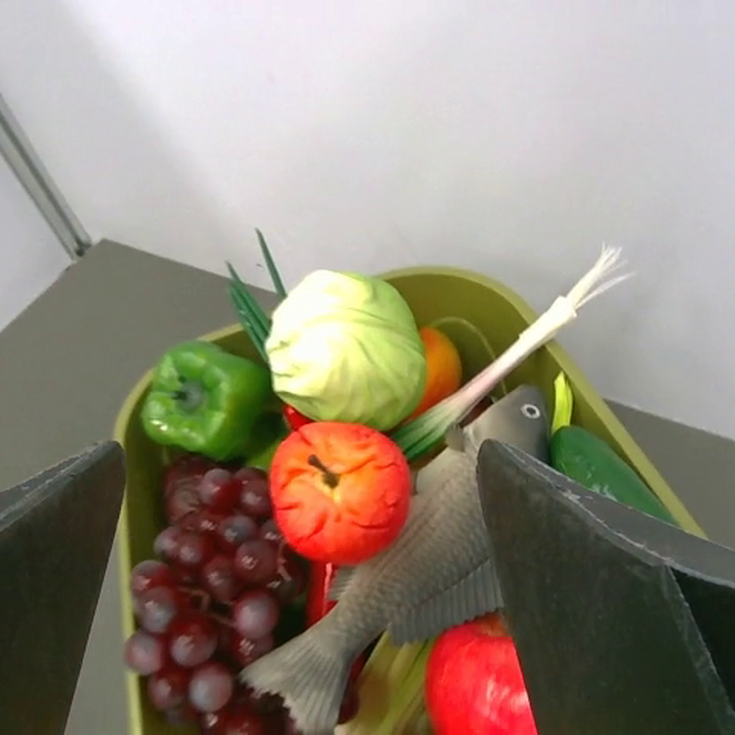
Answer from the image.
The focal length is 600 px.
Along the approach vector, what's the offset from the TCP to the pale green cabbage @ (345, 345)? Tell me briefly.
13.5 cm in the pointing direction.
Am I, at my fingertips, closer than 10 cm to the green pepper @ (205, 398)?
No
How close are the fingertips to the round red fruit @ (339, 490), distance-wise? Tell me briefly.
Looks like 11.2 cm.
how far left-right is the pale green cabbage @ (345, 345) relative to the hand
Tell me briefly.
2.0 cm to the right or so.
The distance from the gripper fingertips to the grey fish @ (438, 574) is what? Tell me briefly.
About 15.9 cm from the grey fish @ (438, 574).
